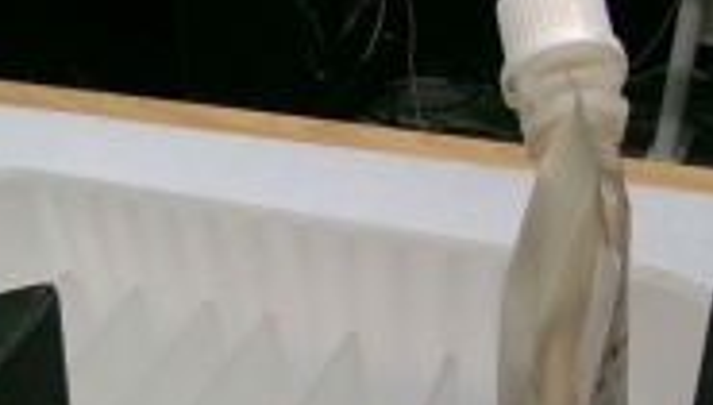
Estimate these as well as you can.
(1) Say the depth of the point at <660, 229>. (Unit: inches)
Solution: I'd estimate 14.6 in.
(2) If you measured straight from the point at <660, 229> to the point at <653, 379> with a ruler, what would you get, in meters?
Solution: Estimated: 0.188 m.
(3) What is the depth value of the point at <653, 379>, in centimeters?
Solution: It's roughly 19.6 cm from the lens.
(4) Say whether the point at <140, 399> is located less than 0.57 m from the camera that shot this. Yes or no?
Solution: Yes.
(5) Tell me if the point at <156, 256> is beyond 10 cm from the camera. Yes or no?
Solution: Yes.
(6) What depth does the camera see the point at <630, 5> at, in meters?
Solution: The camera is 1.853 m from the point at <630, 5>.
